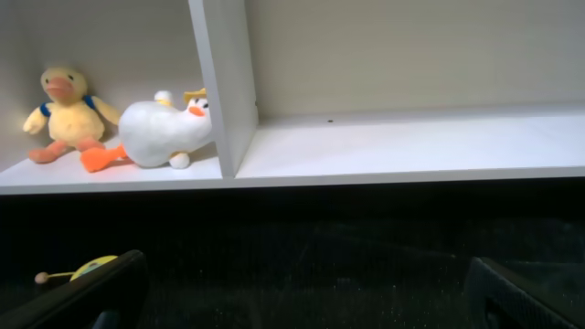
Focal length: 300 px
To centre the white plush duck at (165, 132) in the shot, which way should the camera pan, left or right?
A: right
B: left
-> B
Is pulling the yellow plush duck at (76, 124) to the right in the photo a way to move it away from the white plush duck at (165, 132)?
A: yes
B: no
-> B
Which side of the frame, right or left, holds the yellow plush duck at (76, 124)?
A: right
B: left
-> B
